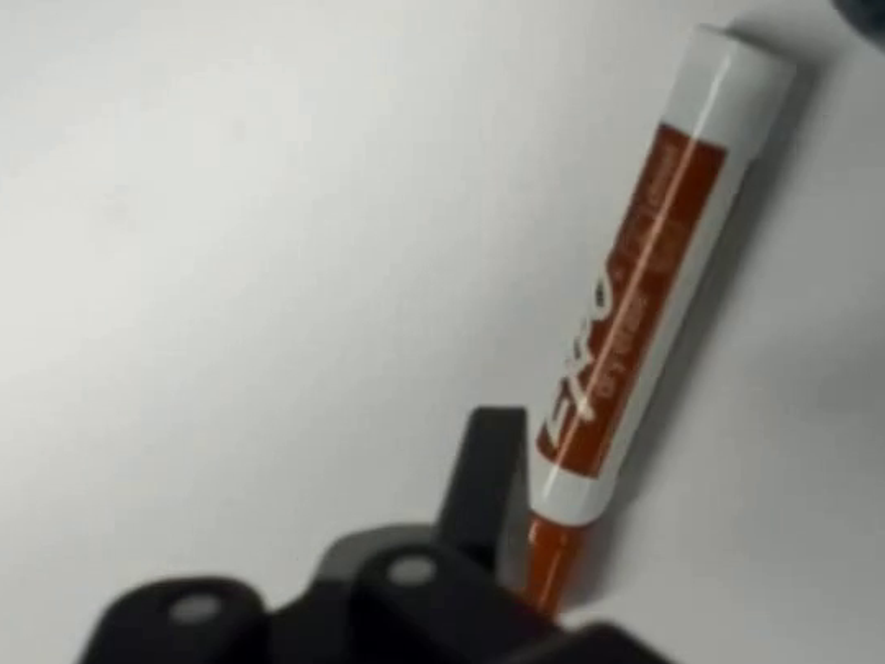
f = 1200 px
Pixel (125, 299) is 0.00 m above the table.
